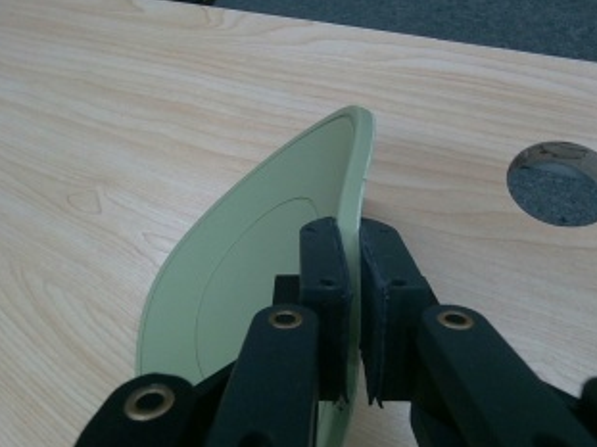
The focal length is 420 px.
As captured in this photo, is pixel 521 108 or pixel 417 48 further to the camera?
pixel 417 48

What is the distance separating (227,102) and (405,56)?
0.388 feet

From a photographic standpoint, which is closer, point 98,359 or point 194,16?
point 98,359

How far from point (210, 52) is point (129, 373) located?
8.80 inches

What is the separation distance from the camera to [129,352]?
0.21 meters

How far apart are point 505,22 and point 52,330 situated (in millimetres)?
1205

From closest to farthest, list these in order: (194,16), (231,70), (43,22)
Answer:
1. (231,70)
2. (194,16)
3. (43,22)

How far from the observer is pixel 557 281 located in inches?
7.01

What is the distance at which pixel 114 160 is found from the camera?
0.28m

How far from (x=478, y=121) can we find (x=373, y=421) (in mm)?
163

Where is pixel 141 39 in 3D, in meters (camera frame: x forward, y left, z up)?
(0.333, 0.124, 0.146)

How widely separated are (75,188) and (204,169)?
0.09m

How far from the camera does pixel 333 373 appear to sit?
0.08 m

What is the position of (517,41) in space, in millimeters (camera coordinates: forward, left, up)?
(1014, -541, 451)

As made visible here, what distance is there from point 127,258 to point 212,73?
0.14m

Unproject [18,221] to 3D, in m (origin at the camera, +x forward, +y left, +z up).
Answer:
(0.267, 0.177, 0.001)

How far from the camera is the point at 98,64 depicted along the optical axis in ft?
1.08

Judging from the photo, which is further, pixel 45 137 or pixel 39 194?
pixel 45 137

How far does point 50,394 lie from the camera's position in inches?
8.11

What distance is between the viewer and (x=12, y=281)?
0.24m

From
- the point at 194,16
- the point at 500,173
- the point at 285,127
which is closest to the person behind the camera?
the point at 500,173

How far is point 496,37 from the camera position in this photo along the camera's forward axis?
1.03 metres

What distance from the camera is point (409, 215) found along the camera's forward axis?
208 mm
